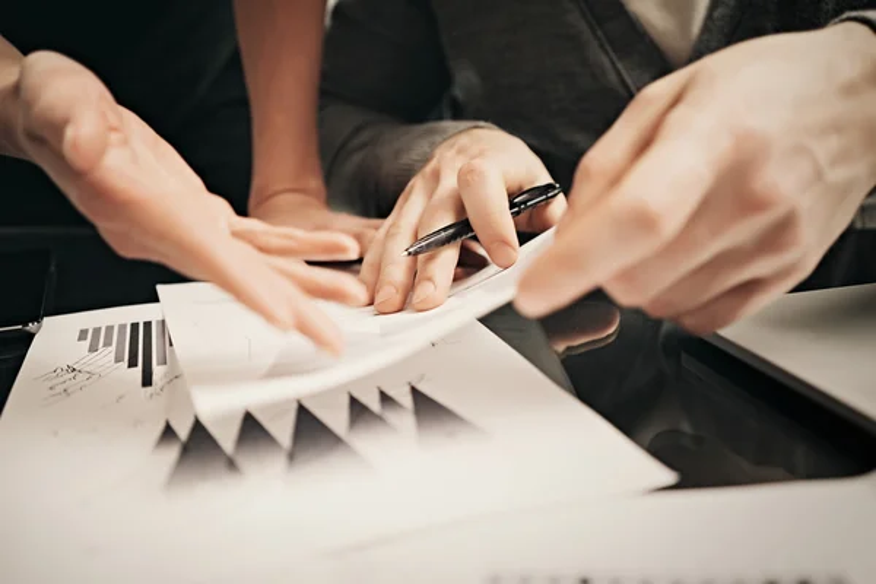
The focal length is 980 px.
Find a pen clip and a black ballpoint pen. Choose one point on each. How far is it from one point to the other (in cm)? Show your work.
Pen clip: at (533, 197), depth ≈ 73.9 cm
Black ballpoint pen: at (466, 225), depth ≈ 70.4 cm
Difference across the image ≈ 5.7 cm
Depth difference = 73.9 - 70.4 = 3.5 cm
Distance = √(difference across the image² + depth difference²) = √(5.7² + 3.5²) = 6.7 cm
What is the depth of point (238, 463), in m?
0.512
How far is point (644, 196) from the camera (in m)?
0.485
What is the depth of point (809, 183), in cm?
55.2
